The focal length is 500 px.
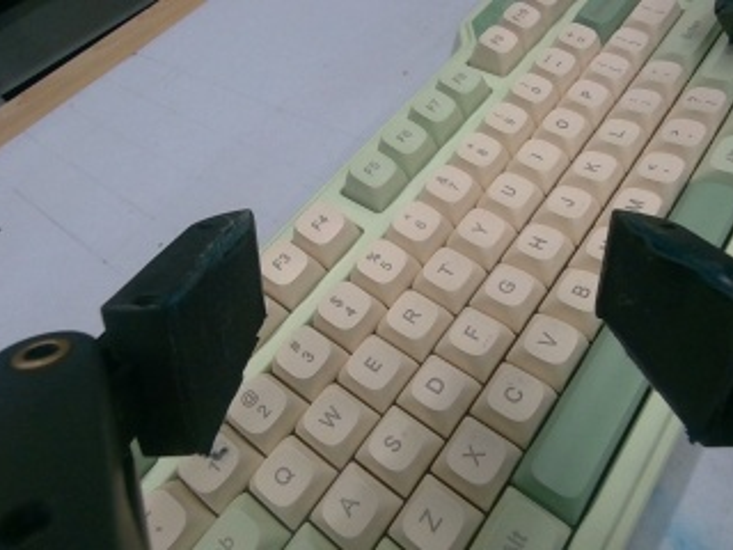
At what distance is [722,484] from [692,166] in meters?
0.101

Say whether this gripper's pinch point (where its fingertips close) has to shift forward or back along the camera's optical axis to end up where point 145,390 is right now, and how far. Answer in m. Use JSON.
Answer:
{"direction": "back", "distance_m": 0.030}

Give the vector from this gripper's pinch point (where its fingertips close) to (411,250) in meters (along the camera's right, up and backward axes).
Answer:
(0.001, 0.003, -0.055)

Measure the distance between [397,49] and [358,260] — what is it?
18.1 centimetres

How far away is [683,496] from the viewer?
0.428 ft

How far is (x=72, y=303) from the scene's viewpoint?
9.23 inches

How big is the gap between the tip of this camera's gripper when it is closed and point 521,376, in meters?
0.050

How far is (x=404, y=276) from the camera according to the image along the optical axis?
157 millimetres

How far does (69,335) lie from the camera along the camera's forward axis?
78mm

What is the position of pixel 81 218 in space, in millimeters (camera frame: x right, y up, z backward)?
(-146, 29, -268)

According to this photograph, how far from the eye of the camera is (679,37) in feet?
0.626

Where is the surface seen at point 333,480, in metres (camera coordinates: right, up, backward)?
(-0.009, -0.055, -0.134)

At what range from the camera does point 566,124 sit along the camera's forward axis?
0.582 ft

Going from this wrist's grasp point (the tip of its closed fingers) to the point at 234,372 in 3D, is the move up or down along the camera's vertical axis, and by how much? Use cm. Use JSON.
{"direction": "down", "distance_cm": 2.3}

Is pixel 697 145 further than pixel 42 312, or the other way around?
pixel 42 312

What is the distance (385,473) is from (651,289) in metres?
0.079

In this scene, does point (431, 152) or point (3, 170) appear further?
point (3, 170)

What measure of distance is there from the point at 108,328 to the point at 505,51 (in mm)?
188

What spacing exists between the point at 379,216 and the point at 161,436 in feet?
0.377

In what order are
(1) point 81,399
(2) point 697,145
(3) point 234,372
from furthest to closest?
(2) point 697,145 → (3) point 234,372 → (1) point 81,399

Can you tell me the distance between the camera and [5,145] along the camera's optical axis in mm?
329

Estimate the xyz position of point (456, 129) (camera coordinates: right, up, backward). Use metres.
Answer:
(0.036, 0.057, -0.192)

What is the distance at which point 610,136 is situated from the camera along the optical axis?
0.171m

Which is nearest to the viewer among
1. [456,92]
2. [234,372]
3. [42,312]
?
[234,372]

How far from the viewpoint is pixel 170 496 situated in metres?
0.133

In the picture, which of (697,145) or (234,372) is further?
(697,145)

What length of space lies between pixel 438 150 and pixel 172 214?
139 mm
